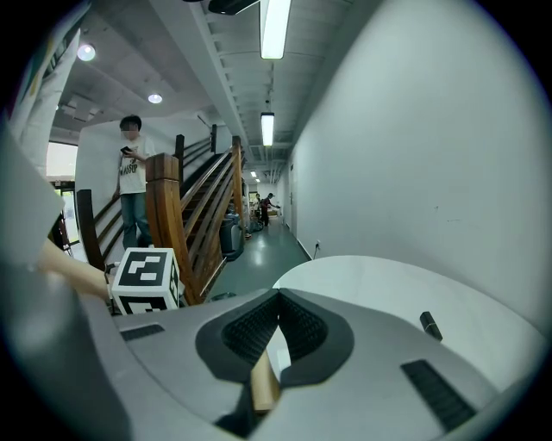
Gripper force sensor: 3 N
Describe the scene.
A gripper is in the foreground beside a white table with a small black object on it. On the left, a person in a white T-shirt stands near a staircase with wooden railings, and a cube with black-and-white markers is in front of them. A long hallway with ceiling lights and a plain pale wall stretches into the background.

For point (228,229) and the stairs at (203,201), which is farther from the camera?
point (228,229)

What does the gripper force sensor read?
The gripper force sensor reads 3 N.

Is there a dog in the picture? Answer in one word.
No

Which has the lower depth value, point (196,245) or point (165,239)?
point (165,239)

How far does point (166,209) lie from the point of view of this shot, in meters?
0.6 m

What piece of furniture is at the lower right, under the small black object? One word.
Table

